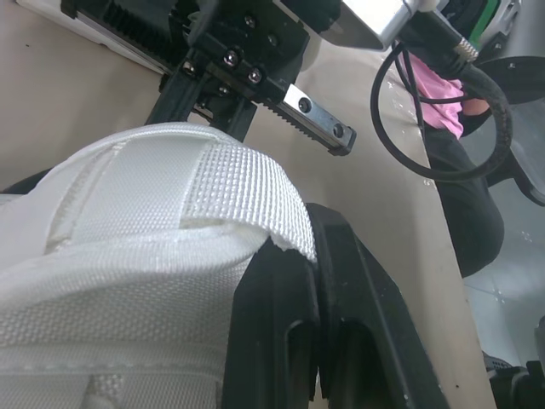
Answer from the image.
The z-distance from the camera to the spot at pixel <89, 310> is 7.8 cm.
Taking depth into account, the spot at pixel <491, 65> and the spot at pixel <207, 234> are 25.5 cm apart.
A straight line from the spot at pixel <499, 75> to the spot at pixel <117, 323> would be 27.9 cm long.
